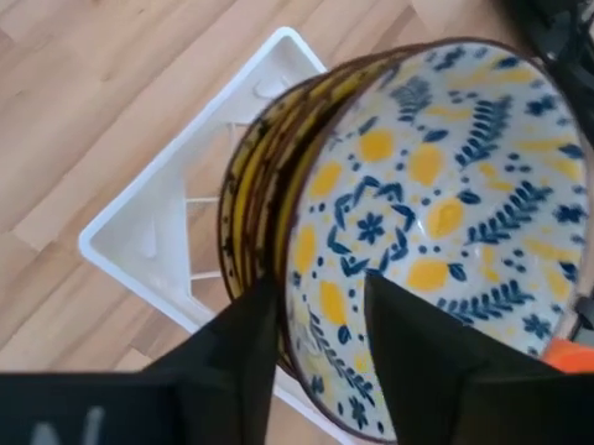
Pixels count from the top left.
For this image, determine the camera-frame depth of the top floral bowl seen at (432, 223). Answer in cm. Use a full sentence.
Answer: The camera sees the top floral bowl seen at (432, 223) at a depth of 15.5 cm.
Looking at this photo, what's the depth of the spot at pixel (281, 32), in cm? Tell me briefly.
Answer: The depth of the spot at pixel (281, 32) is 18.1 cm.
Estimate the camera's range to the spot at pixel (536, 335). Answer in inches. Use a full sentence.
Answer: The spot at pixel (536, 335) is at a depth of 5.6 in.
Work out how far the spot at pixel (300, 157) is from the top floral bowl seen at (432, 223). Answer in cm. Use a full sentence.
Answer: Measured point to point, the spot at pixel (300, 157) and the top floral bowl seen at (432, 223) are 7.6 cm apart.
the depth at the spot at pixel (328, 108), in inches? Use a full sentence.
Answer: The spot at pixel (328, 108) is at a depth of 4.1 in.
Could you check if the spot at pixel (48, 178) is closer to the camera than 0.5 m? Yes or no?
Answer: Yes.
